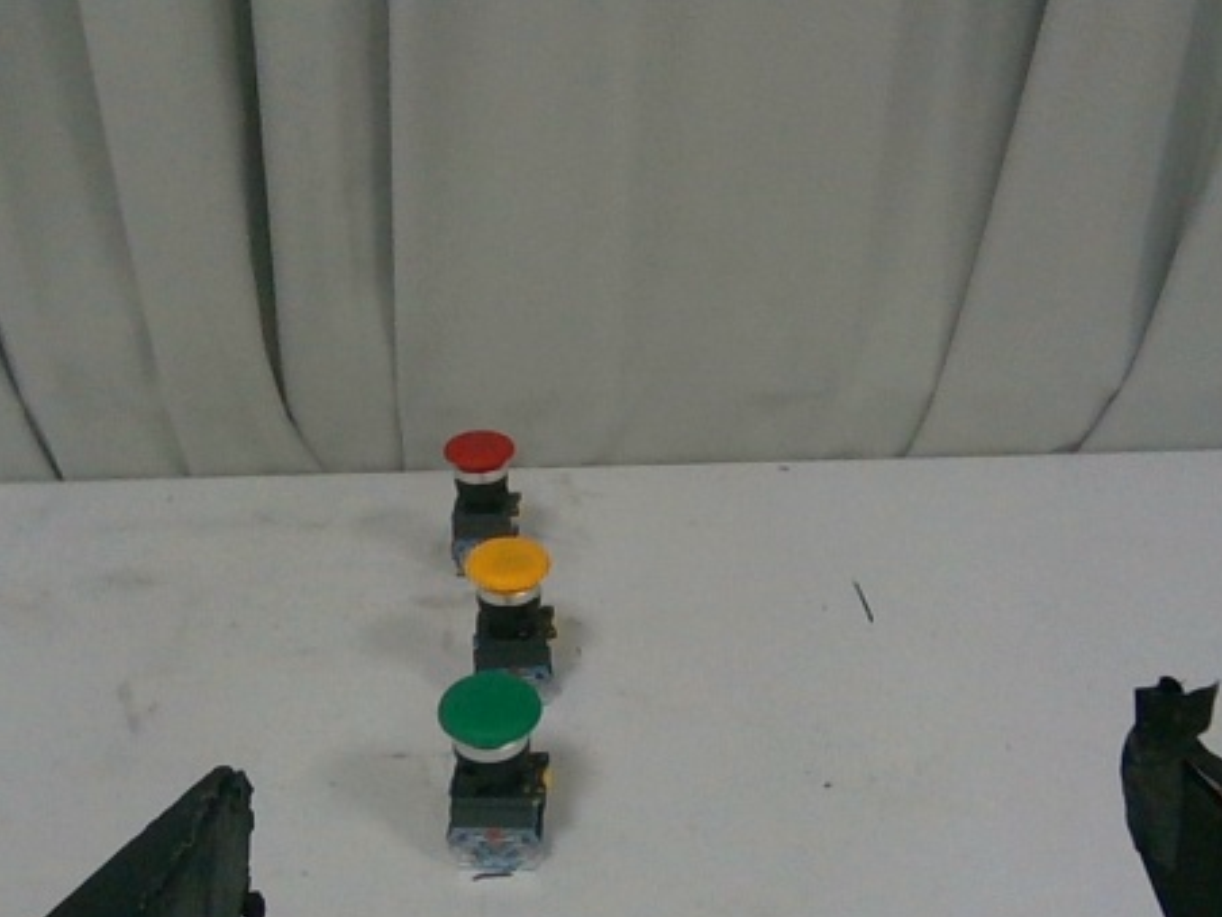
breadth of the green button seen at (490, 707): 0.037 meters
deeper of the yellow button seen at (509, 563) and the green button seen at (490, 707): the yellow button
